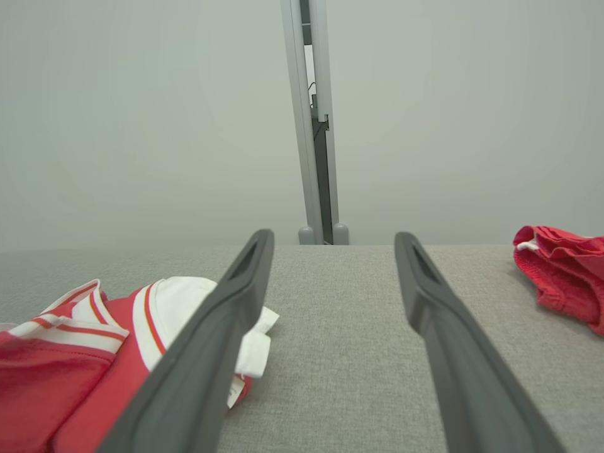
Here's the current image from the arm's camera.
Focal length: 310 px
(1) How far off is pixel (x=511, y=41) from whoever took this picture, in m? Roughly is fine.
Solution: about 0.53 meters
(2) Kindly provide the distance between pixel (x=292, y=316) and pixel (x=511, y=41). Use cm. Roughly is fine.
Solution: about 64 centimeters
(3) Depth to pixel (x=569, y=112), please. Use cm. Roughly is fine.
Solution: about 55 centimeters
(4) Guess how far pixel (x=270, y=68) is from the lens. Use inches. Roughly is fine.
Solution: about 25 inches
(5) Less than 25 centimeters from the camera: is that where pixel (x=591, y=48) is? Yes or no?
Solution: no
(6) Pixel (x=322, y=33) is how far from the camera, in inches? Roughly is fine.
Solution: about 24 inches
